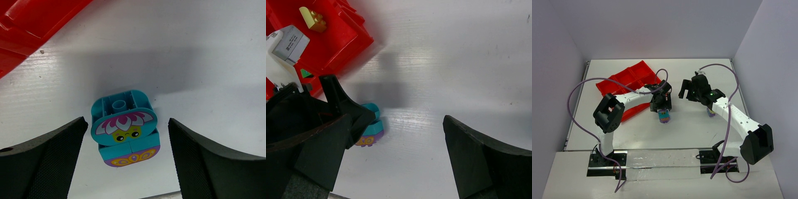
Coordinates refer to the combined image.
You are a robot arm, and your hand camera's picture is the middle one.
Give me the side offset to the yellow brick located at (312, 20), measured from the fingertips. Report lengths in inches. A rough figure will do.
7 in to the left.

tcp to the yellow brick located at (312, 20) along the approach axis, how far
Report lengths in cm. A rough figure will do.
Roughly 23 cm.

